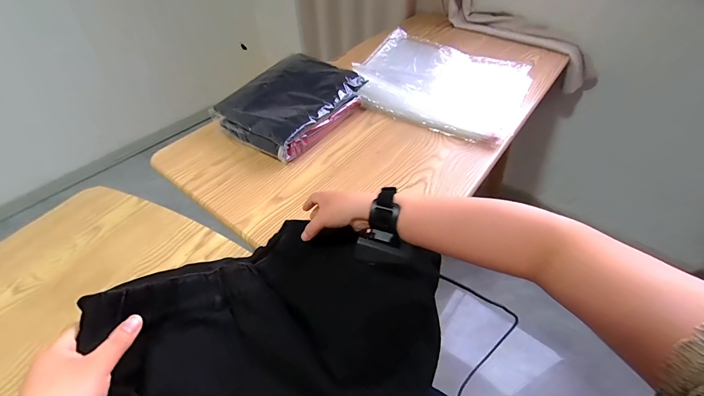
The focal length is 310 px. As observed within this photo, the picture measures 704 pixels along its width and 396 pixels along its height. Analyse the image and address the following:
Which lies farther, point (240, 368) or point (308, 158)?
point (308, 158)

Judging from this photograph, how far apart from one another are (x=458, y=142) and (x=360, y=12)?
1.01 metres

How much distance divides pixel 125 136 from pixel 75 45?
0.56 metres

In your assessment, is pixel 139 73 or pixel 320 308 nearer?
pixel 320 308

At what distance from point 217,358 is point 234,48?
2120mm

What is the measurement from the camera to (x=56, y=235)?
53.1 centimetres

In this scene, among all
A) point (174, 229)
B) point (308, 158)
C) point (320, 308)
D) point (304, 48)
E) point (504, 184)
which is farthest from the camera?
point (304, 48)

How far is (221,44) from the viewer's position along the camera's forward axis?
198.0cm

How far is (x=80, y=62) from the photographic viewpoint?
6.055ft

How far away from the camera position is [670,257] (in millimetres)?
1259

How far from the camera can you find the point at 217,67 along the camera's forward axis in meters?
2.09

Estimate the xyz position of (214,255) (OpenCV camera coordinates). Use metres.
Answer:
(-0.222, 0.093, 0.501)

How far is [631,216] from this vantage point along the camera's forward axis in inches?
47.12

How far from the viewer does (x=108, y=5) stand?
1.73 metres

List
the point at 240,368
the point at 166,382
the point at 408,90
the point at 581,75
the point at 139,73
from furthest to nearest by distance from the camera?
the point at 139,73, the point at 581,75, the point at 408,90, the point at 240,368, the point at 166,382

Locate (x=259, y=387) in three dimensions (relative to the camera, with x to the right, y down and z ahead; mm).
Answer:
(-98, 201, 329)

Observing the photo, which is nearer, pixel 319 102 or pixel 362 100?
pixel 319 102

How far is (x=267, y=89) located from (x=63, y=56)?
6.343ft

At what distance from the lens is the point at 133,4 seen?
177.1 centimetres

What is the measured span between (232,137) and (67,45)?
75.40 inches

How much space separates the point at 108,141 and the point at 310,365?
2.35 meters

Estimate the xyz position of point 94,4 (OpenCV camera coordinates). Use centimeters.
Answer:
(-140.6, -106.0, 170.1)

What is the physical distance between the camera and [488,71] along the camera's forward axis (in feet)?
2.80
